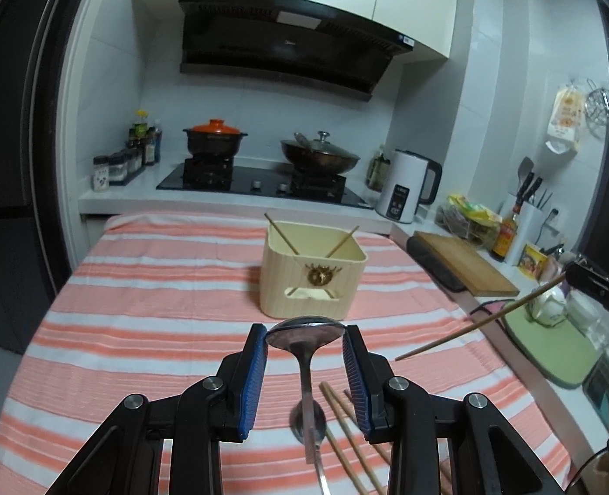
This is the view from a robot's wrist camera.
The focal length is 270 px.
For the orange-lidded pot near (214, 138) and the metal spoon near (304, 332), which is farther from the camera? orange-lidded pot
Out of the wooden cutting board near (465, 259) and the white kettle near (408, 190), which is closer in? wooden cutting board
The wok near (318, 156) — depth? Measure in cm. No need to be exact. Just the number. 92
